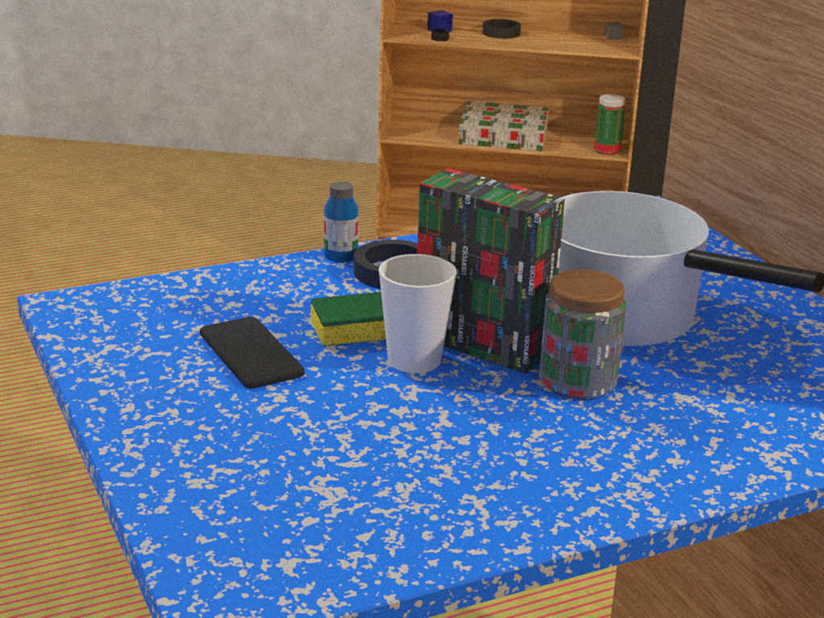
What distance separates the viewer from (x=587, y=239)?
68.40 inches

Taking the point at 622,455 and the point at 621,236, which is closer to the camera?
the point at 622,455

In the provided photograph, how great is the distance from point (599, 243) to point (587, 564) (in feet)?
1.948

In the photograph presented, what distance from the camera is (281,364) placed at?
1.512 meters

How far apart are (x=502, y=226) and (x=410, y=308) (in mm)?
133

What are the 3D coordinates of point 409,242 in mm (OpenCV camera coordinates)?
(-3, -87, 1780)

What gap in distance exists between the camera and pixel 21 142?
473.3 cm

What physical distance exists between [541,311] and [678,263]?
0.580 ft

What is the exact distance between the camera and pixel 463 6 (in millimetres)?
3382

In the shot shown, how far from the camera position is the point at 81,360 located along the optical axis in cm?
152.3

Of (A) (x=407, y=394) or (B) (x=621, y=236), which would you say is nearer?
(A) (x=407, y=394)

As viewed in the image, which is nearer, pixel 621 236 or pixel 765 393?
pixel 765 393

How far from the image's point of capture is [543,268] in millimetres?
1486

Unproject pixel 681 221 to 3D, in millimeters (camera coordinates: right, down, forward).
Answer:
(332, -108, 1686)

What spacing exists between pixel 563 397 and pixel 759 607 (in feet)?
2.272

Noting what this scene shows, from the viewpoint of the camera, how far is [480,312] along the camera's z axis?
1.529 m

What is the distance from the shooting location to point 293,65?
454.4cm
